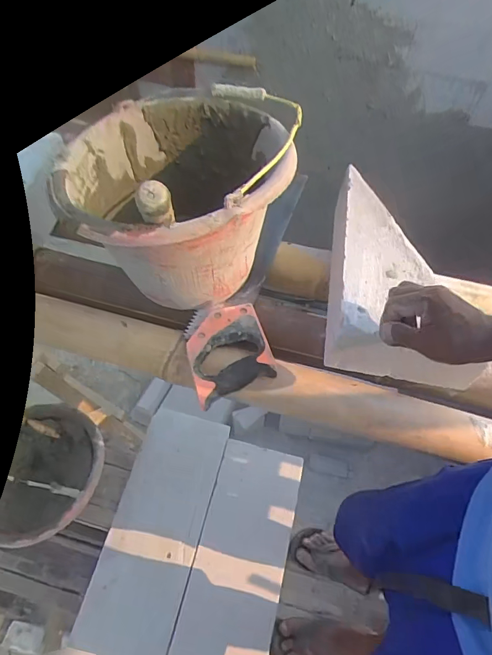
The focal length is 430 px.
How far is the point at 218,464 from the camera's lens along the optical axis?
3.455ft

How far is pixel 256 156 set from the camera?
62.0cm

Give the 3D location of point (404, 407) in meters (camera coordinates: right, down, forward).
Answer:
(0.217, 0.109, 0.587)

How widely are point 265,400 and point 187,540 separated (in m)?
0.570

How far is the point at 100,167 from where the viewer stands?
23.60 inches

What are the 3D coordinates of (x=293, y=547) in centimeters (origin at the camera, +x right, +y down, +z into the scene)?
(11.1, 51.8, 101.4)

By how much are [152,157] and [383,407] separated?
0.493 meters

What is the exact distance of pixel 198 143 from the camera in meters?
0.643

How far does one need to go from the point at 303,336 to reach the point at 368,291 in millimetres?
126

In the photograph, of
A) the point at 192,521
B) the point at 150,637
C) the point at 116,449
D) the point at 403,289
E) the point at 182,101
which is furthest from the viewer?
the point at 116,449

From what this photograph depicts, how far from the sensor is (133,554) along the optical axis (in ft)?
3.079

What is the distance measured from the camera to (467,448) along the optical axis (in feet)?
1.832

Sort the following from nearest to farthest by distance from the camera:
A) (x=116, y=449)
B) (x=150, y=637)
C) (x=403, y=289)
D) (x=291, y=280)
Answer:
(x=403, y=289) < (x=291, y=280) < (x=150, y=637) < (x=116, y=449)

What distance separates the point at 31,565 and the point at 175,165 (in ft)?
3.186

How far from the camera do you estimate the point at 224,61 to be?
8.081 feet

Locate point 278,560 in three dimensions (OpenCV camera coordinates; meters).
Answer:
(0.076, 0.541, 0.998)

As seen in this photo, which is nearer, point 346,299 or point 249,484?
point 346,299

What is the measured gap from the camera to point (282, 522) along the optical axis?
996mm

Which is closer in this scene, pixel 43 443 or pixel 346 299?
pixel 346 299

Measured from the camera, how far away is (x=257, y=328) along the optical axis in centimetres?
60.4

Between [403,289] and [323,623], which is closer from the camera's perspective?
[403,289]

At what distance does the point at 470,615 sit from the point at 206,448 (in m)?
0.739

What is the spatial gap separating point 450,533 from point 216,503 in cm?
66.7
